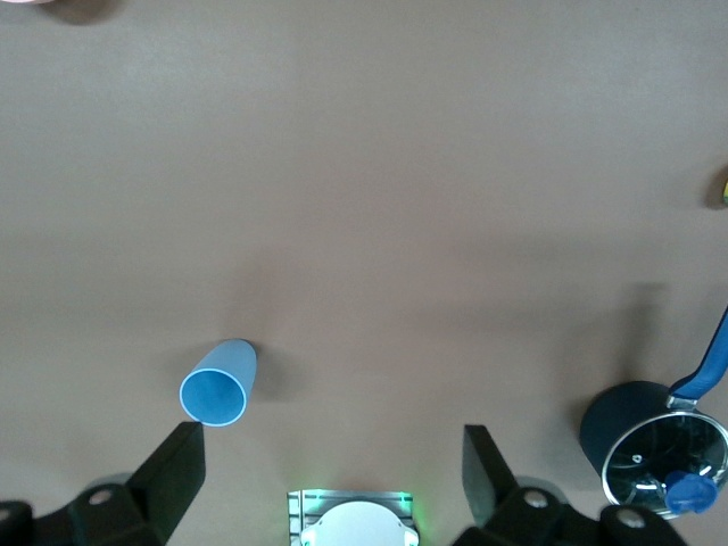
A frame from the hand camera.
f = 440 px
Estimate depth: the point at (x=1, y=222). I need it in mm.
554mm
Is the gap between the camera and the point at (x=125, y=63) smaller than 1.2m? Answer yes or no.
Yes
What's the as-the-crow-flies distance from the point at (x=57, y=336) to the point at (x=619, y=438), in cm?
76.1cm
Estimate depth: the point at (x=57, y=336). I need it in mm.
604mm
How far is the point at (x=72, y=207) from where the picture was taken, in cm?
54.8cm
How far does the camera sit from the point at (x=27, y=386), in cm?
62.9cm
